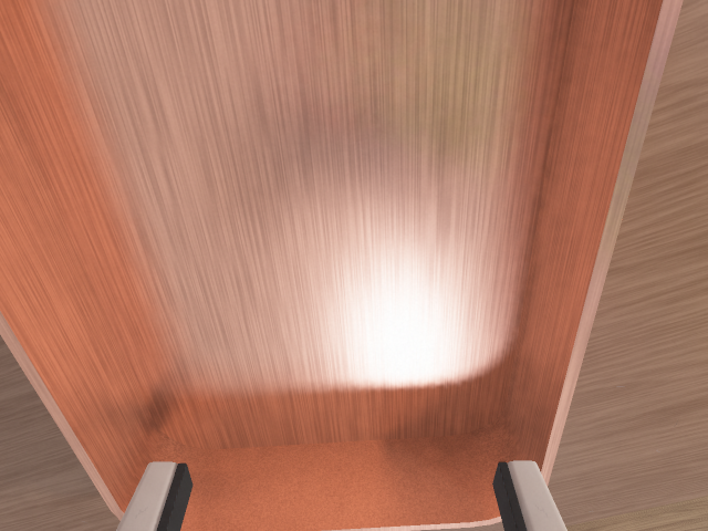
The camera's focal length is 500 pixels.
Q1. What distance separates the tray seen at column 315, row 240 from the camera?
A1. That's 0.162 metres.

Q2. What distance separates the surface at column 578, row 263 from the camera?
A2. That's 0.132 metres.

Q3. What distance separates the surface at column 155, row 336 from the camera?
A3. That's 0.184 metres.

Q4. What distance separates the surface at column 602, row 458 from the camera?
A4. That's 0.239 metres.

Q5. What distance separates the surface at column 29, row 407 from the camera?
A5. That's 0.209 metres.

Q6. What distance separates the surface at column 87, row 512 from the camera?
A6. That's 0.255 metres.

